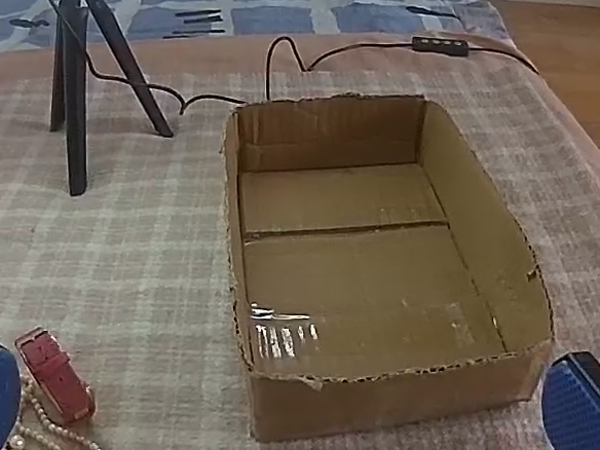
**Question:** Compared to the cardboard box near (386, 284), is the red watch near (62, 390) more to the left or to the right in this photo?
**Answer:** left

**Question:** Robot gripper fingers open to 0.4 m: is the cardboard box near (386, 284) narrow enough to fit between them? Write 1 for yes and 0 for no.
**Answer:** 1

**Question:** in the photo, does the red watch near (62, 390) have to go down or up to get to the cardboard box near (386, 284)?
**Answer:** up

